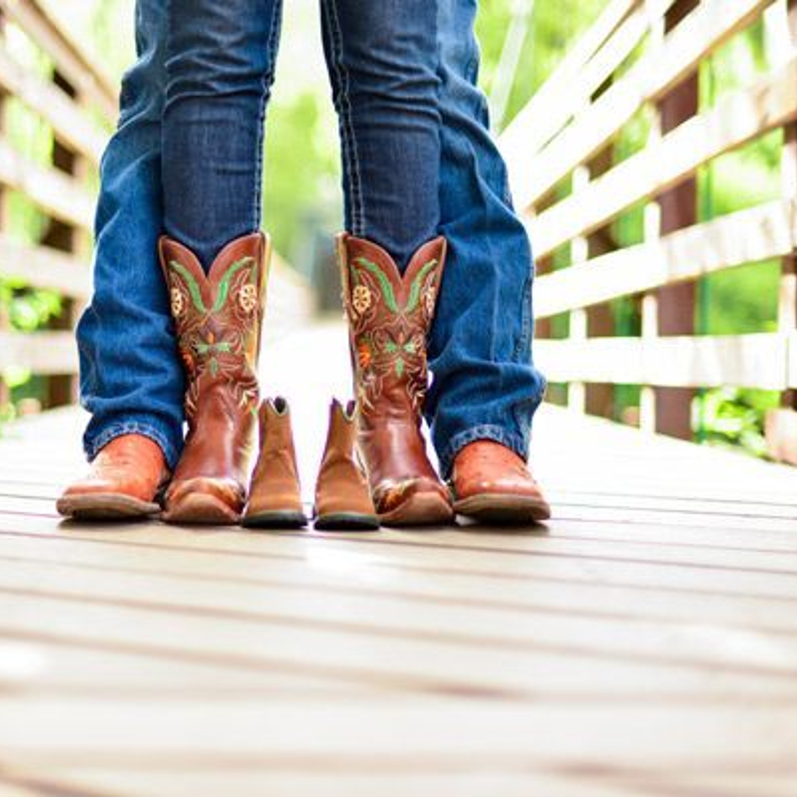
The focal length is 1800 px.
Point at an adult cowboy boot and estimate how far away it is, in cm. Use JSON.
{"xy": [216, 373], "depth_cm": 212.5}
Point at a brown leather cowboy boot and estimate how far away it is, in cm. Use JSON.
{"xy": [393, 375], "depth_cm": 212.1}
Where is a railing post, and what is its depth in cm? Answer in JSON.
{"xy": [74, 248], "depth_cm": 409.4}
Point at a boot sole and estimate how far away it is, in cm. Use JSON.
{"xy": [106, 507], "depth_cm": 201.0}
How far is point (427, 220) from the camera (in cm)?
213.1
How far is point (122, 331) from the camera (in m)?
2.15
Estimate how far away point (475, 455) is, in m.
2.09
